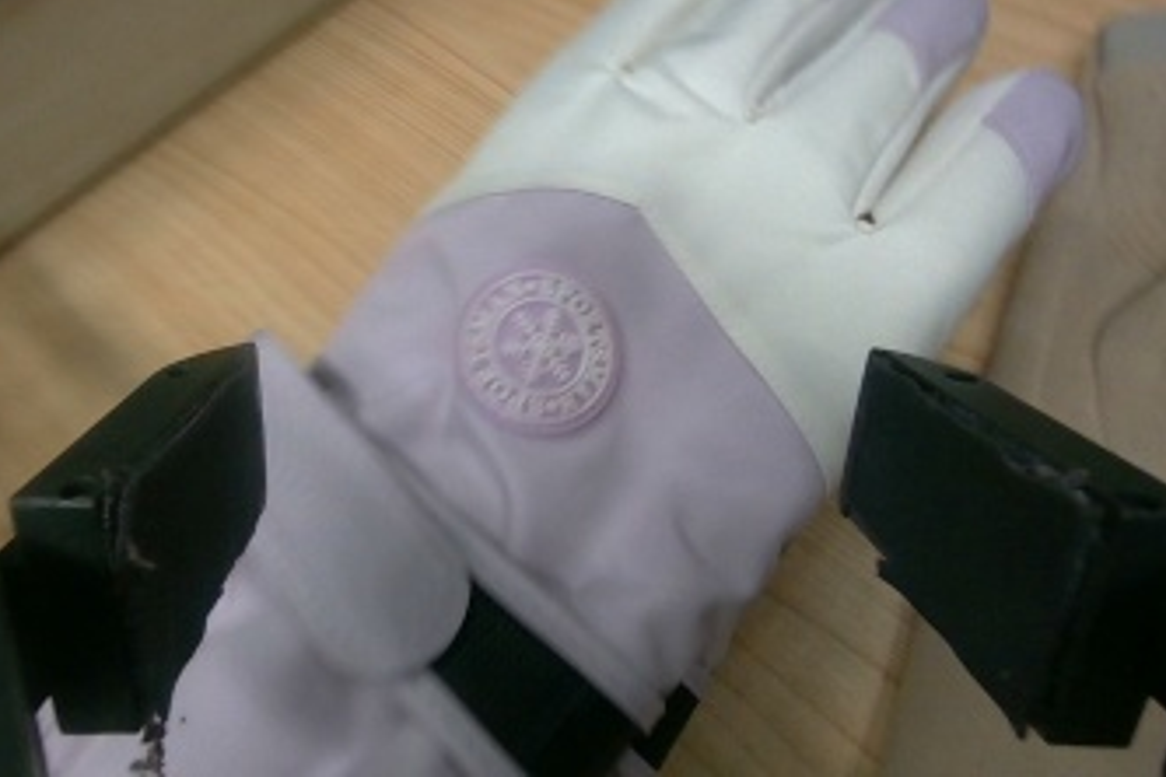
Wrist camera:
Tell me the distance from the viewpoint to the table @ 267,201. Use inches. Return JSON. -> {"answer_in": 10.4}
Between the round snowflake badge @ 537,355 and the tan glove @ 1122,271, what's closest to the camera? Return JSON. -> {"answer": "round snowflake badge"}
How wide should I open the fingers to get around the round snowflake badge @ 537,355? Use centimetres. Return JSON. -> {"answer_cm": 2.7}
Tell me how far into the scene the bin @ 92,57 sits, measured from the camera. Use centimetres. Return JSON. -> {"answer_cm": 25.4}
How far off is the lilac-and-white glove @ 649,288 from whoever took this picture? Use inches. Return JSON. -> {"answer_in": 5.3}
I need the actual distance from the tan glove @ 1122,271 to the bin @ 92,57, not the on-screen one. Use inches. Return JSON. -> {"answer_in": 12.0}
